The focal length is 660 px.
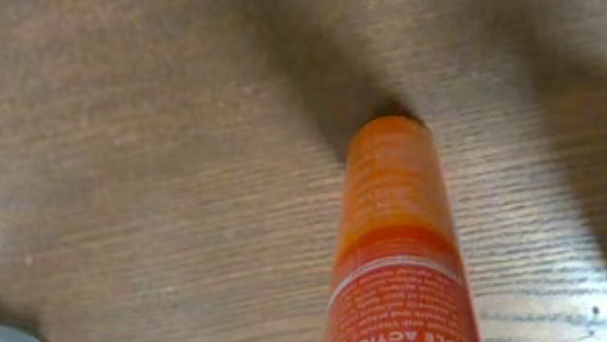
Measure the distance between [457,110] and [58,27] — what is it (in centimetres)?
11.8

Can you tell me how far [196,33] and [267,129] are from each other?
0.112ft

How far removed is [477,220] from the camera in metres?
0.204

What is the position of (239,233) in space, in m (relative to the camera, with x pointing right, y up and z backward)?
(-0.020, -0.020, -0.217)

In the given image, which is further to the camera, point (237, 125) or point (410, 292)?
point (237, 125)

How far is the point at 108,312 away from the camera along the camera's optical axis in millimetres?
236

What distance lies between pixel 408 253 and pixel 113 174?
0.126m

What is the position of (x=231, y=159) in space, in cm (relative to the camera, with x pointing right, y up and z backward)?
(-2.1, 0.3, -20.8)

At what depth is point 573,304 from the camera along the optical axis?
0.693 feet

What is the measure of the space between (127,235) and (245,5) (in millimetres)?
86

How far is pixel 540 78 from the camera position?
7.26 inches

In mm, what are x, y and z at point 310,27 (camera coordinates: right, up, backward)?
(3, 41, -189)

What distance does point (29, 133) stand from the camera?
214 mm

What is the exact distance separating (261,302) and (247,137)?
0.059m

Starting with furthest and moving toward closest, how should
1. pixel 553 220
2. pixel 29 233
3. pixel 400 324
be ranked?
1. pixel 29 233
2. pixel 553 220
3. pixel 400 324

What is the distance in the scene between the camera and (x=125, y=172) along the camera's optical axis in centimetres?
21.5

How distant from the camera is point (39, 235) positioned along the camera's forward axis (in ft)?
0.748

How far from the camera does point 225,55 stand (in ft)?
0.643

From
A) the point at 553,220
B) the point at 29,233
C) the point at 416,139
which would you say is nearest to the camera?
the point at 416,139

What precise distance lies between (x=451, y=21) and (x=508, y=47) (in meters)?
0.018

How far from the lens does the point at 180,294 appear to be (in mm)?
230

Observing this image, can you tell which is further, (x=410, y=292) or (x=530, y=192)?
(x=530, y=192)

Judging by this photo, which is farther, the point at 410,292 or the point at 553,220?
the point at 553,220
